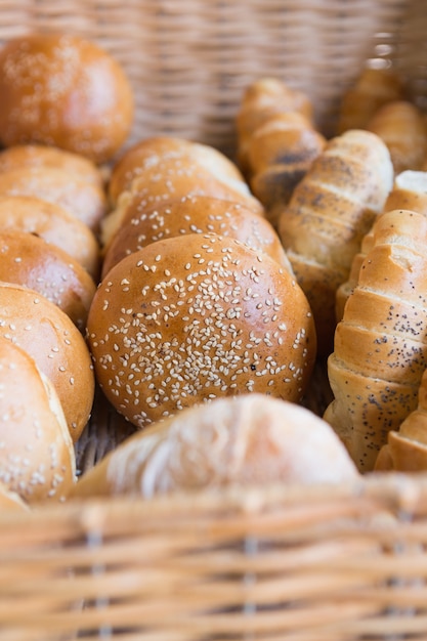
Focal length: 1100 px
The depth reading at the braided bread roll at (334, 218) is 561 millimetres.
